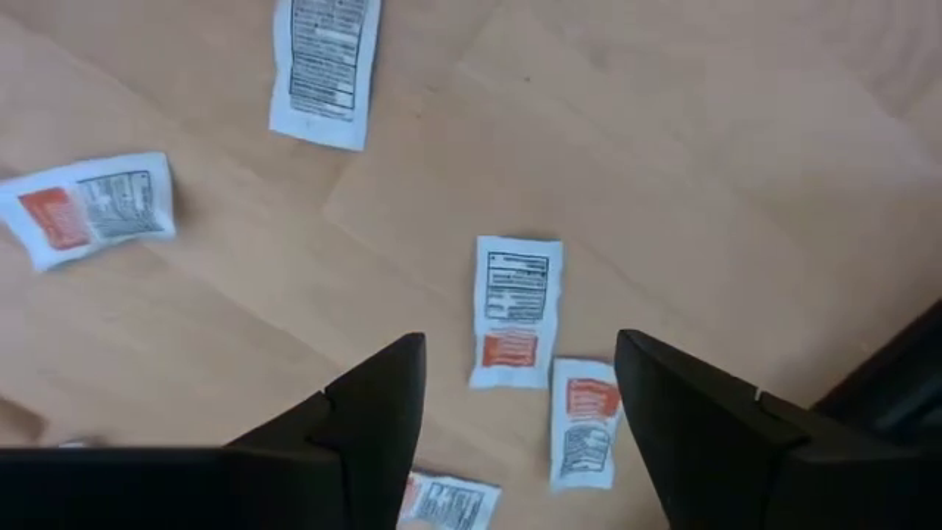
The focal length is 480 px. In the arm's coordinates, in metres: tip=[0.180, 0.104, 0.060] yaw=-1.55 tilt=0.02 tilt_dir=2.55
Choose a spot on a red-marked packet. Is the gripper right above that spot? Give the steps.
Red-marked packet: pixel (514, 312)
Spot straight below the gripper: (505, 252)
Gap right in the picture ≈ 0.005 m
Gap up in the picture ≈ -0.023 m
Picture right, in the arm's axes = (cos(yaw), sin(yaw)) = (cos(-1.55), sin(-1.55)) = (0.021, -1.000)
Picture up, in the arm's axes = (-sin(yaw), cos(yaw)) = (1.000, 0.021)
Move = gap right · picture right + gap up · picture up = 0.005 · (0.021, -1.000) + (-0.023) · (1.000, 0.021) = (-0.023, -0.005) m
Goal = tip + move = (0.180, 0.104) + (-0.023, -0.005) = (0.157, 0.099) m
Length of the move = √((-0.023)² + (-0.005)²) = 0.024 m
Lined up (within 0.02 m)? 0.024 ≥ 0.02, so no
